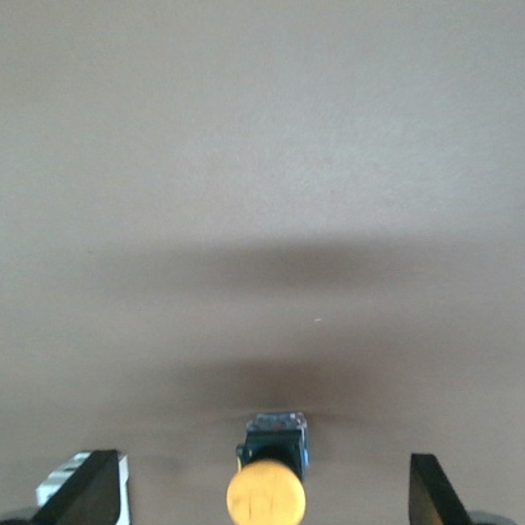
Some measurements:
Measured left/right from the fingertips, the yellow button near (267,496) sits 5 mm to the left.
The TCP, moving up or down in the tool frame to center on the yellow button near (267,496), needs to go 50 mm down.
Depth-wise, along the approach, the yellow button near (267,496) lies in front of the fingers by 69 mm.
